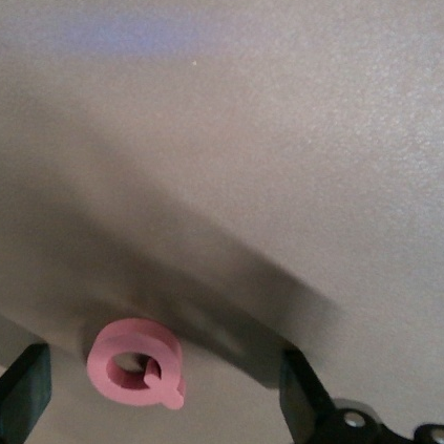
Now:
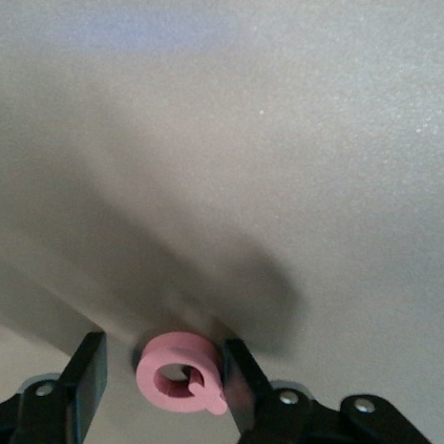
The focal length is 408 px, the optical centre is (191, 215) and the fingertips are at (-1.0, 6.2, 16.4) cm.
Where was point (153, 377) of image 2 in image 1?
[106, 366]
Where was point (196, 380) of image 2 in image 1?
[153, 371]
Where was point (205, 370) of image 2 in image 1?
[163, 360]
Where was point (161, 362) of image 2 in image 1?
[114, 351]
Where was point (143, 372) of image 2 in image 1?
[94, 360]
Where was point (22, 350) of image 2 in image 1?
out of view
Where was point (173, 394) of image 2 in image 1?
[127, 385]
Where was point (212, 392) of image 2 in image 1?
[169, 384]
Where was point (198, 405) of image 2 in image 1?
[153, 399]
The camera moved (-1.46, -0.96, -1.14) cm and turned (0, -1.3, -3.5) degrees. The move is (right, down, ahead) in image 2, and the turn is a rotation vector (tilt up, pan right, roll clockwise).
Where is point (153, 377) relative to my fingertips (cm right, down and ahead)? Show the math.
Match in image 1: (106, 366)
Lens distortion: small
With the camera's turn undone = (106, 366) rotated by (0, 1.3, 3.5) degrees = (107, 360)
Disparity in x = 107 - 153 = -46 px
Pixels from centre = 107 - 191 = -84 px
Depth = (focal length × move right - pixels from centre × move ahead) / disparity = (408 × (-1.46) - (-84) × (-1.14)) / (-46) = (-595.68 - 95.76) / (-46) = -691.44 / (-46) = 15.0 cm
Right of the camera = (x - centre x) × depth / focal length = (153 - 191) × 15.0 / 408 = -1.4 cm
Down from the camera = (y - centre y) × depth / focal length = (377 - 215) × 15.0 / 408 = 6.0 cm
From the fingertips = (right, down, depth) - fingertips = (-1.4, 6.0, 15.0) - (-1.0, 6.2, 16.4) = (-0.4, -0.2, -1.4) cm
Between the fingers? yes
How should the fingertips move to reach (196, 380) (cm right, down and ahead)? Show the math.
Match in image 1: (153, 371)
Lens distortion: small
With the camera's turn undone = (153, 371) rotated by (0, 1.3, 3.5) degrees = (153, 368)
Disparity in x = 153 - 196 = -43 px
Pixels from centre = 153 - 191 = -38 px
Depth = (focal length × move right - pixels from centre × move ahead) / disparity = (408 × (-1.46) - (-38) × (-1.14)) / (-43) = (-595.68 - 43.32) / (-43) = -639 / (-43) = 14.9 cm
Right of the camera = (x - centre x) × depth / focal length = (196 - 191) × 14.9 / 408 = 0.2 cm
Down from the camera = (y - centre y) × depth / focal length = (380 - 215) × 14.9 / 408 = 6.0 cm
From the fingertips = (right, down, depth) - fingertips = (0.2, 6.0, 14.9) - (-1.0, 6.2, 16.4) = (1.2, -0.2, -1.5) cm
Between the fingers? yes
